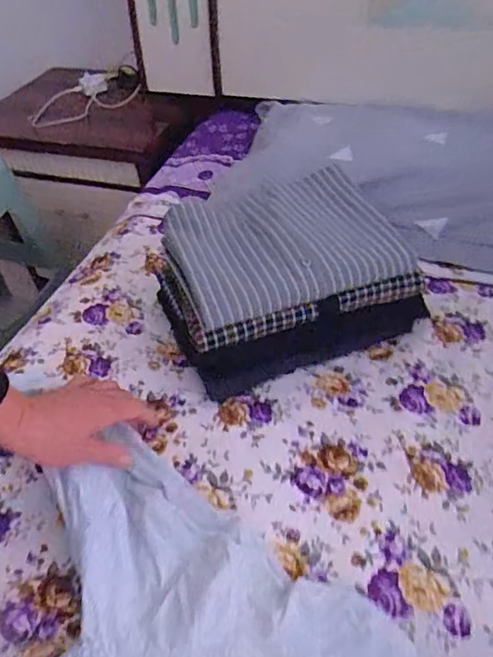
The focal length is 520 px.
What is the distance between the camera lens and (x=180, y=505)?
0.47m

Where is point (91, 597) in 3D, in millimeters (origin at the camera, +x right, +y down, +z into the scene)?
(-125, 217, 416)

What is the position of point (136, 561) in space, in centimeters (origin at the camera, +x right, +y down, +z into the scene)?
(-9.6, 20.1, 44.8)

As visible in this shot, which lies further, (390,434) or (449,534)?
(390,434)

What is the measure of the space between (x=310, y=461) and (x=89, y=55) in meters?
1.25

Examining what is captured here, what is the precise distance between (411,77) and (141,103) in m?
0.56

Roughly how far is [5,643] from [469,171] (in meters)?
0.76

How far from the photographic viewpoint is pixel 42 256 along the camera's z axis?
133.6 cm

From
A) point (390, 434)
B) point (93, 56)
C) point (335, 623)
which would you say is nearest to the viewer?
point (335, 623)

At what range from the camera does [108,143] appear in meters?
0.98

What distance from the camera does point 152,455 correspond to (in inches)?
20.89

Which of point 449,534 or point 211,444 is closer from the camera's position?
point 449,534

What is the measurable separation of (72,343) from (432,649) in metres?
0.49

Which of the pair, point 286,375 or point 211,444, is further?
point 286,375

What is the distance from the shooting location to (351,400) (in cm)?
55.9

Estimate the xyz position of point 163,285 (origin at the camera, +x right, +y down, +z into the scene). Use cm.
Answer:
(-10.1, -5.2, 63.2)

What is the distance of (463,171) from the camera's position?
731mm

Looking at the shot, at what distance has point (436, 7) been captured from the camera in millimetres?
859

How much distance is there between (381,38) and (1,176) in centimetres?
80.1

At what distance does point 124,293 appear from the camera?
0.71 metres

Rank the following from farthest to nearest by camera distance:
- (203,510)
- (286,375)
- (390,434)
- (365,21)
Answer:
(365,21) > (286,375) > (390,434) > (203,510)

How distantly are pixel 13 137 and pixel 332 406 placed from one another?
35.01 inches

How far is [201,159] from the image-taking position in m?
0.95
